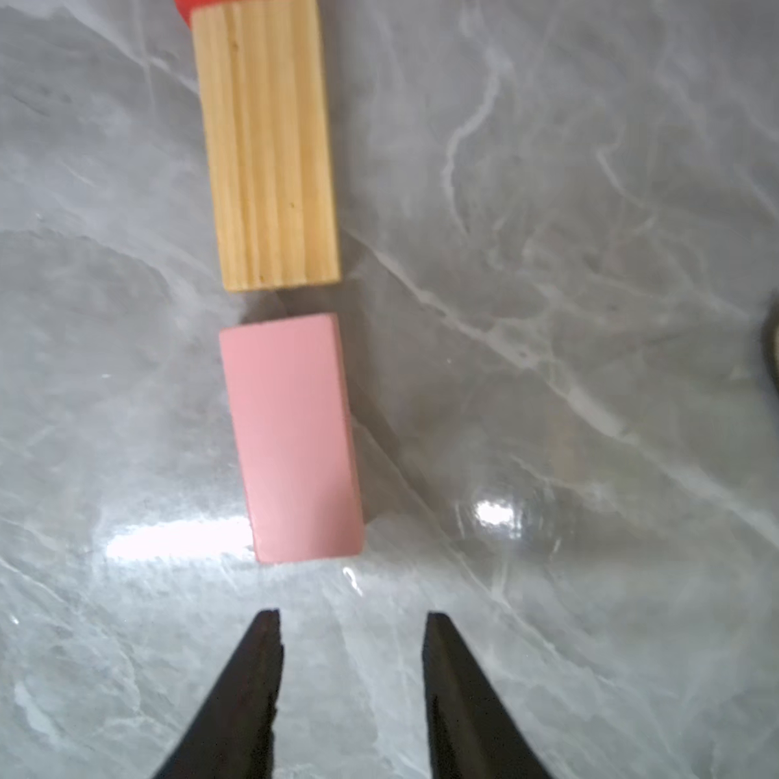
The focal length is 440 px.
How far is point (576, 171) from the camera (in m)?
0.113
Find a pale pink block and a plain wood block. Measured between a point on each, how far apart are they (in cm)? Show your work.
Pale pink block: pixel (292, 439), depth ≈ 11.4 cm
Plain wood block: pixel (271, 145), depth ≈ 10.3 cm
Gap in the image plane ≈ 6.6 cm
Depth gap = 11.4 - 10.3 = 1.1 cm
Distance = sqrt(gap in the image plane^2 + depth gap^2) = sqrt(6.6^2 + 1.1^2) = 6.7 cm
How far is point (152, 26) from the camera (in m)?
0.113
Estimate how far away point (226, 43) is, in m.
0.101
